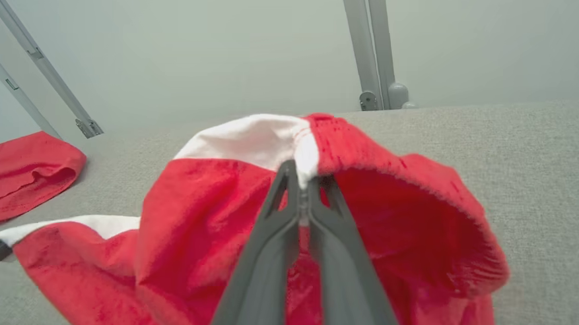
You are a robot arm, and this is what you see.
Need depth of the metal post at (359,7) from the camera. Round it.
23 in
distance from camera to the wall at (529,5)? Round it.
19 in
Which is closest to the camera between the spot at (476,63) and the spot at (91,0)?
the spot at (476,63)
